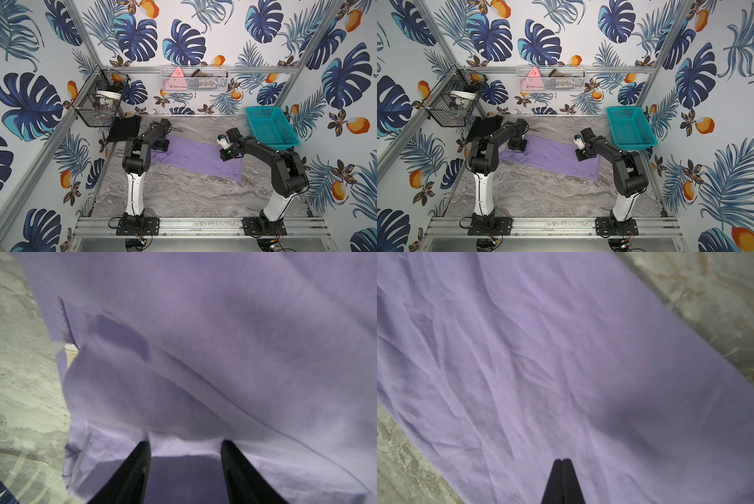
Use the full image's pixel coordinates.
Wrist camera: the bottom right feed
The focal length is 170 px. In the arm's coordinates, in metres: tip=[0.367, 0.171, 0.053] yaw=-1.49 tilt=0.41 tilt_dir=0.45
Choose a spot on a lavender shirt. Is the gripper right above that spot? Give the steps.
Lavender shirt: at (538, 353)
Where the gripper would land: (573, 435)
Gap right in the picture: about -0.027 m
Gap up in the picture: about 0.059 m
Picture right, in the arm's axes = (cos(yaw), sin(yaw)) = (cos(-1.49), sin(-1.49)) = (0.081, -0.997)
Picture up, in the arm's axes = (-sin(yaw), cos(yaw)) = (0.997, 0.081)
Move = gap right * picture right + gap up * picture up = -0.027 * (0.081, -0.997) + 0.059 * (0.997, 0.081) = (0.057, 0.032) m
Target = tip + move = (0.367, 0.171) + (0.057, 0.032) = (0.424, 0.203) m
Distance to move = sqrt(0.057^2 + 0.032^2) = 0.065 m
Lined up (within 0.02 m)? 0.065 >= 0.02, so no
